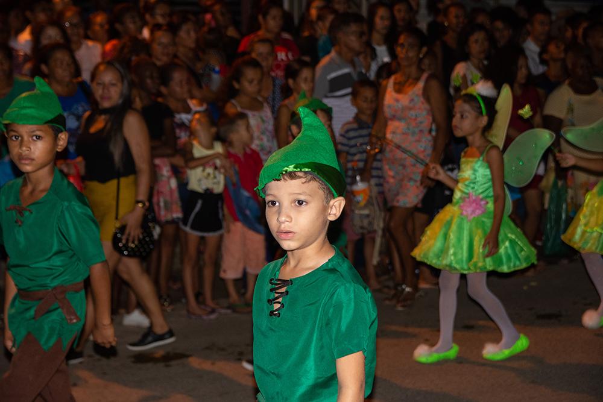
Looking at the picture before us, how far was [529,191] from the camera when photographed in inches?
307

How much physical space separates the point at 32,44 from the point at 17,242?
4085mm

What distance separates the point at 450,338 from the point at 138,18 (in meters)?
4.99

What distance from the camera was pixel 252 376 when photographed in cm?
520

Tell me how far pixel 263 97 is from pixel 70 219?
3.74 m

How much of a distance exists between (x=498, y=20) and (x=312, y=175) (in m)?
7.25

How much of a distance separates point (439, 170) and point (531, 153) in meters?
0.71

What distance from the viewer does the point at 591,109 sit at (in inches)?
294

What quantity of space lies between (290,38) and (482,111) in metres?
3.67

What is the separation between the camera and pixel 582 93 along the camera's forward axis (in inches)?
297

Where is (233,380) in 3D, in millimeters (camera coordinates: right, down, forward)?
(-432, 1141, 5172)

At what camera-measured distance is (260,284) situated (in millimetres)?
3000

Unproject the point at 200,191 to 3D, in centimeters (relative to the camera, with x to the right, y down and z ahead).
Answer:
(-80, -8, 643)

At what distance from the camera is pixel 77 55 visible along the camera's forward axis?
8242mm

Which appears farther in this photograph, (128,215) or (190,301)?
(190,301)

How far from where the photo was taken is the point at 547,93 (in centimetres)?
882

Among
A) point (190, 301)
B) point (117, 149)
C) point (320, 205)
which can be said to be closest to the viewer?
point (320, 205)

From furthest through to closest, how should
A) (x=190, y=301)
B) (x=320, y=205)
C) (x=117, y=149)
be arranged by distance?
(x=190, y=301)
(x=117, y=149)
(x=320, y=205)

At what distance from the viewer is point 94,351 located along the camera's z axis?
5699 mm

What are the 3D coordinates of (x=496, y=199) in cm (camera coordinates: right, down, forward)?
(126, -1, 523)

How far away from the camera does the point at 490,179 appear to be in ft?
17.5

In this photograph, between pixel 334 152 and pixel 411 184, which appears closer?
pixel 334 152
